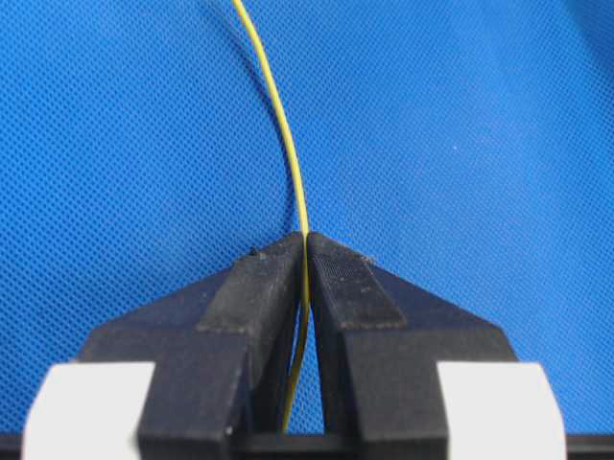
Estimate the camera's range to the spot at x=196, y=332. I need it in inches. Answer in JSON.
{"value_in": 3.0}
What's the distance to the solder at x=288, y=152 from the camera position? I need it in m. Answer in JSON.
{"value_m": 0.148}
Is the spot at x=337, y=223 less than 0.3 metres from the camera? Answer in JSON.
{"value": true}
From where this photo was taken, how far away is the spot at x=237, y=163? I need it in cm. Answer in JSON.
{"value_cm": 14.7}
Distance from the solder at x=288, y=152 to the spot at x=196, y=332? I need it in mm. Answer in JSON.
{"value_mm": 79}
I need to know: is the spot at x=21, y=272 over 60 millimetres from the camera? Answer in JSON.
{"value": true}
